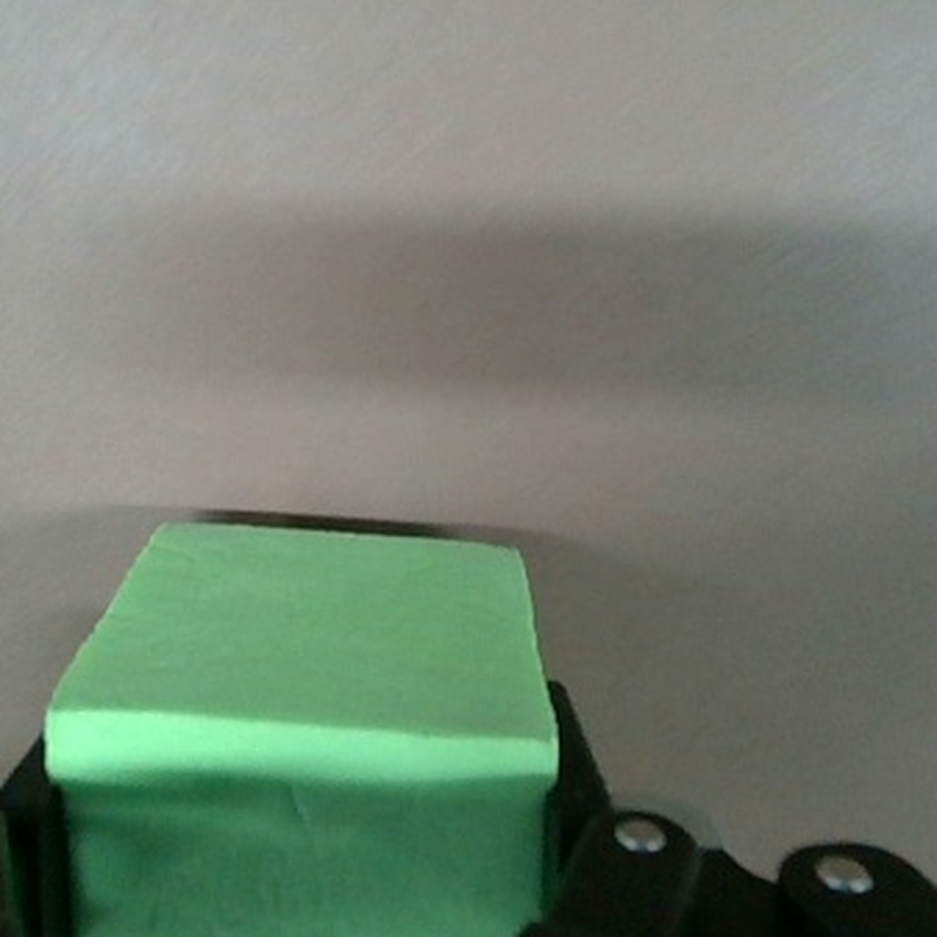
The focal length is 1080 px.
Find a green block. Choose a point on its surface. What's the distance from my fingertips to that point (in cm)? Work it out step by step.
Where the fingertips would meet: at (322, 764), depth: about 16.4 cm
Green block: at (304, 749), depth: about 11.8 cm
Ahead = object depth - fingertip depth = 11.8 - 16.4 = -4.6 cm
Right of the fingertips: about 0.1 cm
Down from the fingertips: about -1.9 cm
Distance = sqrt(ahead^2 + right^2 + down^2) = sqrt((-4.6)^2 + 0.1^2 + (-1.9)^2) = 5.0 cm
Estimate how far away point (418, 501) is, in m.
0.195
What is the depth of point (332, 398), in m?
0.192
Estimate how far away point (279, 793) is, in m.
0.119
